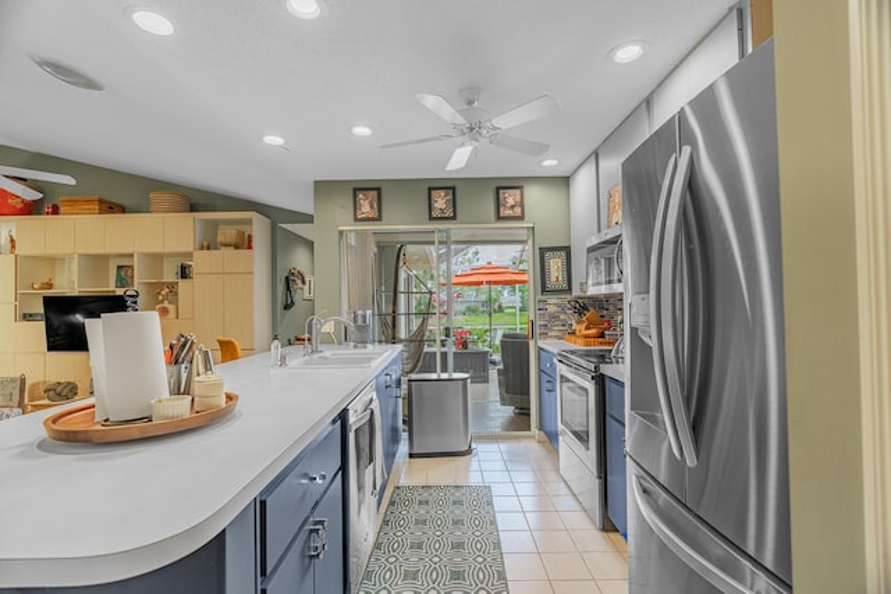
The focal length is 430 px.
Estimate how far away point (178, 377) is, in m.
1.282
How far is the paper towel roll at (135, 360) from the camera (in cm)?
109.6
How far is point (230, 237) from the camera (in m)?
5.088
